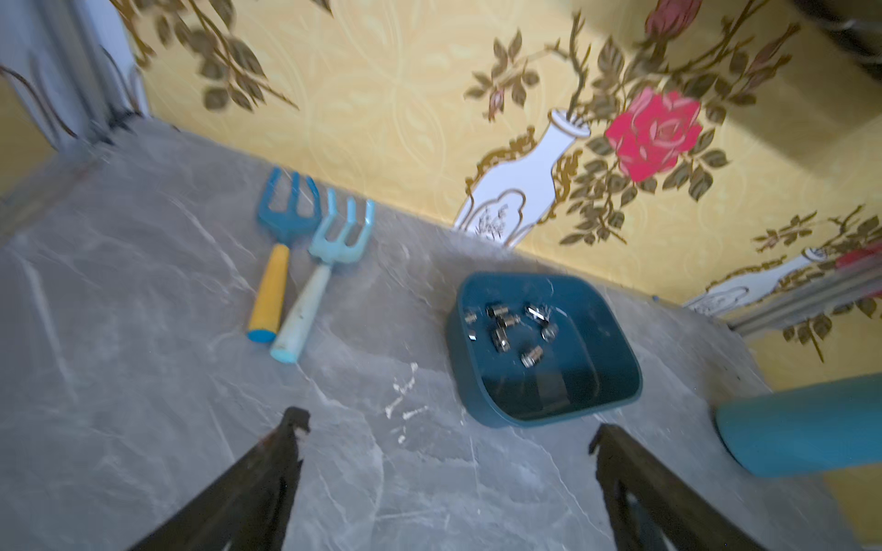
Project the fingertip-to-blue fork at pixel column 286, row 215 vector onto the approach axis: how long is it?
About 12.1 inches
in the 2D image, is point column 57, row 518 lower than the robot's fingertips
Yes
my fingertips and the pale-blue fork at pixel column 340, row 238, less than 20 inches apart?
Yes
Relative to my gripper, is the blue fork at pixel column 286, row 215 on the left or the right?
Left
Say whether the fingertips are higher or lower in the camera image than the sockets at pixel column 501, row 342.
Lower
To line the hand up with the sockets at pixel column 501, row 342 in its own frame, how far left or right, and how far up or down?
3.0 inches to the right, 6.9 inches down
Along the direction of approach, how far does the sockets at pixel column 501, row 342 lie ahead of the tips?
About 10.0 inches
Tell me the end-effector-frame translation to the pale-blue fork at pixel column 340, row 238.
5.1 inches to the left, 2.3 inches down, 12.0 inches forward
